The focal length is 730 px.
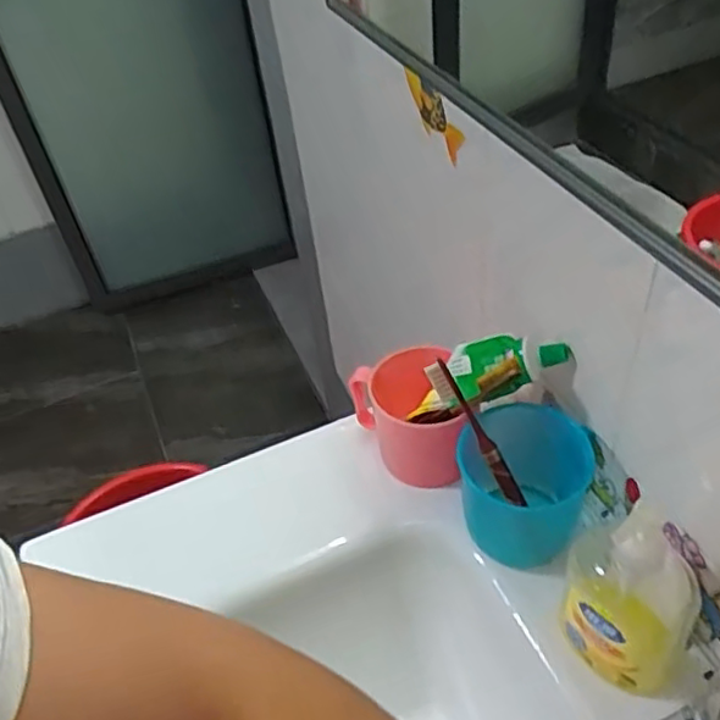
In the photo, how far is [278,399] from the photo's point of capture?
1.950 m

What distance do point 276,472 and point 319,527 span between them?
73 millimetres

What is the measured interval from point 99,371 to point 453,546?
5.326 feet

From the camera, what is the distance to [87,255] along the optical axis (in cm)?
209.6

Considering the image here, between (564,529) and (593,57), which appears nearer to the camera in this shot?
(564,529)

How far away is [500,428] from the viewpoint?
61.1cm

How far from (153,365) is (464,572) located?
151.4cm

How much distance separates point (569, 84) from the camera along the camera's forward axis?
2.503 metres

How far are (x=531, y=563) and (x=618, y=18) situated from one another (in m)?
2.481

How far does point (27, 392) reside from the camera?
2.051 m

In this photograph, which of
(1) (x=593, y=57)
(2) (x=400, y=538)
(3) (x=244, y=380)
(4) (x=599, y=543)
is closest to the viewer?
(4) (x=599, y=543)

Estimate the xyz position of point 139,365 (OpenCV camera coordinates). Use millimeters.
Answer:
(-602, 15, 2000)

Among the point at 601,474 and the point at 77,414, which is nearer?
the point at 601,474

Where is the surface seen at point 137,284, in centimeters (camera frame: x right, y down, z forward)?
(-66.8, -22.5, 219.5)

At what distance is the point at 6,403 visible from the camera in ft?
6.710

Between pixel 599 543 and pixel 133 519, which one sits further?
pixel 133 519

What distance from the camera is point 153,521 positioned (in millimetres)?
690

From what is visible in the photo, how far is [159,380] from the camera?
1957 mm

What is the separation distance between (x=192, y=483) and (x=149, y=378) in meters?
1.314

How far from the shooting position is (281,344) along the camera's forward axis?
6.189ft

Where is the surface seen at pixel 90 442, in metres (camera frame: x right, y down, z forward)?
(-0.733, 0.224, 1.991)

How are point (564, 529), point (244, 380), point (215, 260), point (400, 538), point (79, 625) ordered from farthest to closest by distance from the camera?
point (215, 260), point (244, 380), point (400, 538), point (564, 529), point (79, 625)

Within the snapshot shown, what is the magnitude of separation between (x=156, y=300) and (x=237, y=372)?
454 mm
